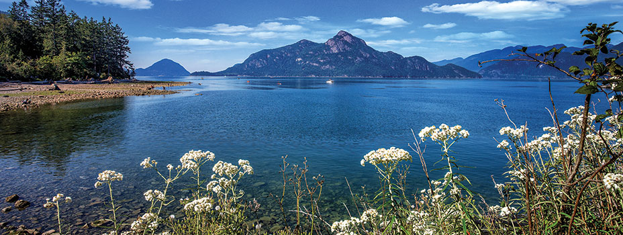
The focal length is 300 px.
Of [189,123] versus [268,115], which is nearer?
[189,123]

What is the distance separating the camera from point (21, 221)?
1058 centimetres

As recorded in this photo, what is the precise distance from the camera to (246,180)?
51.9 ft

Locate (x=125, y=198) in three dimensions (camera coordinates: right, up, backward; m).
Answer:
(-7.98, -3.48, -12.95)

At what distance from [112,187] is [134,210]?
3535mm

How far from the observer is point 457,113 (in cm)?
4744

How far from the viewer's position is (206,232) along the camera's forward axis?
22.2 ft

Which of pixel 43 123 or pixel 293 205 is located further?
pixel 43 123

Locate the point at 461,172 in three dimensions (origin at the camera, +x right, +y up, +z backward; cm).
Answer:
(841, -307, -1689)

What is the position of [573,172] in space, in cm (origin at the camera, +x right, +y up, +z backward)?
(257, -54, -296)

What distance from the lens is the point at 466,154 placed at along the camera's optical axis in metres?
21.7

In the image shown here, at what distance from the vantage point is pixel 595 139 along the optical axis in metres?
4.77

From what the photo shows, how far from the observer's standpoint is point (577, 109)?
6039mm

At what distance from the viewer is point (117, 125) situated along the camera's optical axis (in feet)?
101

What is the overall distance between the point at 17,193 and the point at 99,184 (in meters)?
10.3

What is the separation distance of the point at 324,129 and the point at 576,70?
29303mm

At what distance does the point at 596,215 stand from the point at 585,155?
1.13m

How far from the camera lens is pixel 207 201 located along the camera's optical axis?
5922 millimetres

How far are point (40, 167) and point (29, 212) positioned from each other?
23.2 ft

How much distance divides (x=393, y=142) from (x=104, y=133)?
2539 centimetres

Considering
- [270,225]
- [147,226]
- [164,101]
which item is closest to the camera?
[147,226]

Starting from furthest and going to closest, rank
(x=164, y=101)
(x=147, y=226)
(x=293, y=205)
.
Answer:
(x=164, y=101) > (x=293, y=205) > (x=147, y=226)

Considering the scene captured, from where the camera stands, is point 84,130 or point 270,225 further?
point 84,130
